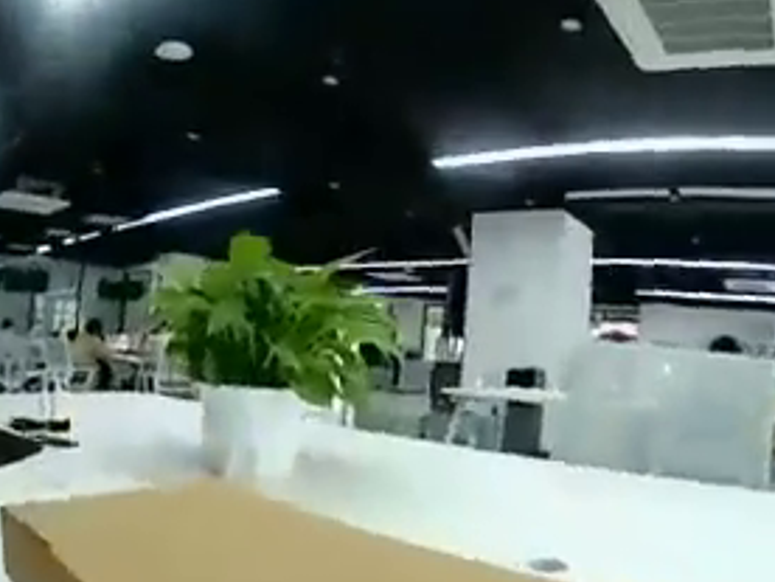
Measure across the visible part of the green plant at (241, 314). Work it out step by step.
True size ~ 30.5 cm
Edges: (170, 284), (366, 367)
Apparent size = sqrt((366 - 170)**2 + (367 - 284)**2) = 213 px
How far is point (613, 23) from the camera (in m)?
2.157
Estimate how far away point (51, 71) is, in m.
2.903
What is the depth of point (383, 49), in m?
2.826
